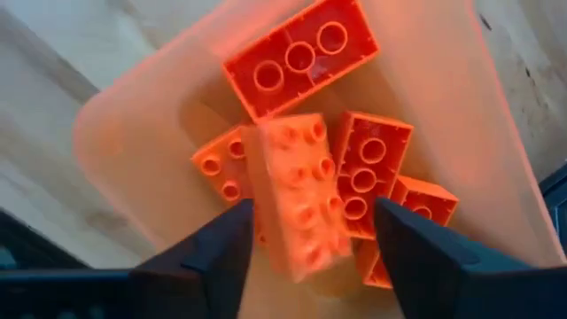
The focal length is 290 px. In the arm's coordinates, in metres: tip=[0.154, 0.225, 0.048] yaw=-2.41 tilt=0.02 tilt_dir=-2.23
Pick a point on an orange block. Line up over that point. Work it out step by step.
Orange block: at (299, 199)
Where the gripper would land: (314, 202)
Offset right in the picture ≈ -0.005 m
Offset up in the picture ≈ 0.002 m
Picture right, in the arm's axes = (cos(yaw), sin(yaw)) = (cos(-2.41), sin(-2.41)) = (-0.744, -0.668)
Picture up, in the arm's axes = (-sin(yaw), cos(yaw)) = (0.668, -0.744)
Move = offset right × picture right + offset up × picture up = -0.005 × (-0.744, -0.668) + 0.002 × (0.668, -0.744) = (0.005, 0.002) m
New position = tip + move = (0.154, 0.225) + (0.005, 0.002) = (0.159, 0.227) m
Distance to move = √(0.005² + 0.002²) = 0.005 m
Lined up already (within 0.02 m)? 0.005 < 0.02, so yes
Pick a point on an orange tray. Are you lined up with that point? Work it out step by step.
Orange tray: at (461, 115)
Where the gripper would land: (314, 202)
Offset right in the picture ≈ 0.089 m
Offset up in the picture ≈ 0.023 m
Picture right, in the arm's axes = (cos(yaw), sin(yaw)) = (cos(-2.41), sin(-2.41)) = (-0.744, -0.668)
Picture up, in the arm's axes = (-sin(yaw), cos(yaw)) = (0.668, -0.744)
Move = offset right × picture right + offset up × picture up = 0.089 × (-0.744, -0.668) + 0.023 × (0.668, -0.744) = (-0.051, -0.077) m
New position = tip + move = (0.154, 0.225) + (-0.051, -0.077) = (0.103, 0.148) m
Distance to move = √((-0.051)² + (-0.077)²) = 0.092 m
Lined up (within 0.02 m)? 0.092 ≥ 0.02, so no
